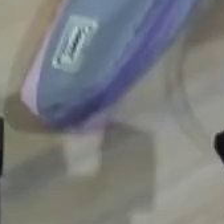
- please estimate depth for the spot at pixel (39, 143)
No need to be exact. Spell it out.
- thirty-nine centimetres
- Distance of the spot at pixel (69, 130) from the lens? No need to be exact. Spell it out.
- thirty-nine centimetres
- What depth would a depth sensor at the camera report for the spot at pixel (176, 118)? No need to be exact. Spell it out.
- forty-two centimetres
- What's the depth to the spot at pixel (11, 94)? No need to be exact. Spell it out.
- thirty-eight centimetres
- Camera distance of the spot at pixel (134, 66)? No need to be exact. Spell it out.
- thirty-three centimetres
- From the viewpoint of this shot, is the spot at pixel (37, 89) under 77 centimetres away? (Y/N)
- Y
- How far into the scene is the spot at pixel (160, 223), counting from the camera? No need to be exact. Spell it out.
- forty-two centimetres
